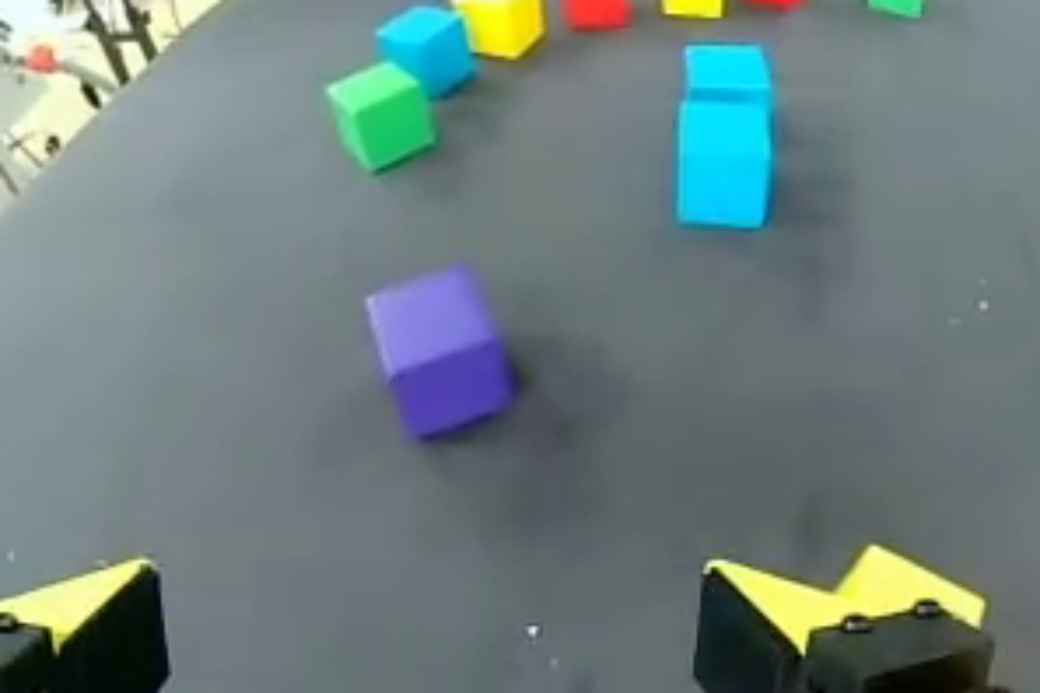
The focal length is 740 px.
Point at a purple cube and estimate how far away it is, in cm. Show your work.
Location: (439, 341)
Opposite edges: (417, 282), (465, 425)
Apparent size = √((465 - 417)² + (425 - 282)²) = 151 px
Physical size ≈ 4.0 cm
Depth = focal length · physical size / apparent size = 740 · 4.0 / 151 = 19.6 cm
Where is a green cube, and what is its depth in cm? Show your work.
Location: (383, 120)
Opposite edges: (340, 136), (421, 95)
Apparent size = √((421 - 340)² + (136 - 95)²) = 91 px
Physical size ≈ 3.5 cm
Depth = focal length · physical size / apparent size = 740 · 3.5 / 91 = 28.5 cm
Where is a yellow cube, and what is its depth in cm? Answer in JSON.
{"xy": [498, 8], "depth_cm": 31.8}
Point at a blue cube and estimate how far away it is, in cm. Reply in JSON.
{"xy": [421, 40], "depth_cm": 30.3}
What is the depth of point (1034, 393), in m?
0.168
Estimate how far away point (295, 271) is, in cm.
26.1
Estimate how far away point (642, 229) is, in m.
0.243
